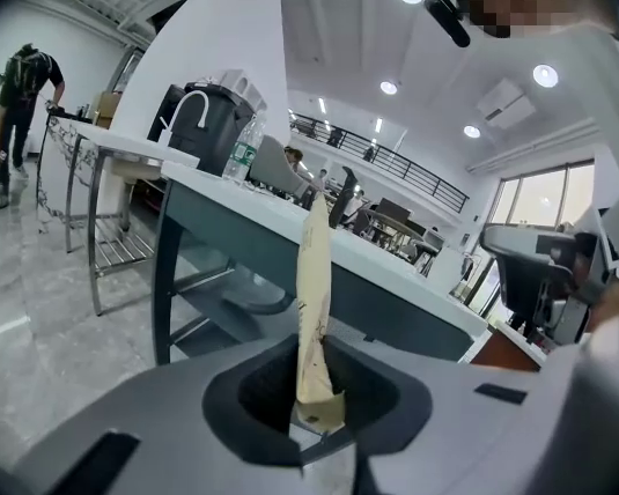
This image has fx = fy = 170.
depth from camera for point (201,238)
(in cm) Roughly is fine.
Approx. 29 cm

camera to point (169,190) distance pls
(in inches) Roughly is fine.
Approx. 12 in

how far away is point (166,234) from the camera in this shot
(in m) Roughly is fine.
Approx. 0.34 m

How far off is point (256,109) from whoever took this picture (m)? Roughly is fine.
Approx. 2.33 m

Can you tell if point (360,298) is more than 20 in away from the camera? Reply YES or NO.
NO

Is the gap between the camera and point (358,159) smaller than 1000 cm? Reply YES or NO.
YES

